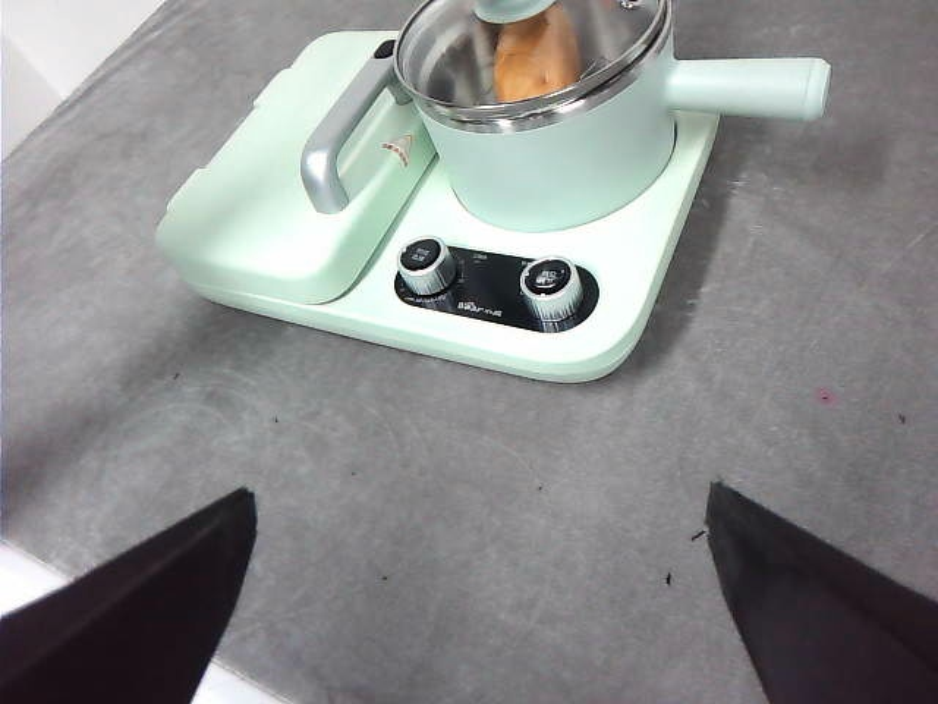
If a vertical line is drawn on the image halfway between the curved steel handle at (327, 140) and the orange-brown potato, is the curved steel handle to its right or left? Answer: left
Where, right or left, would the curved steel handle be in a left-right mirrored copy of the picture? Answer: right
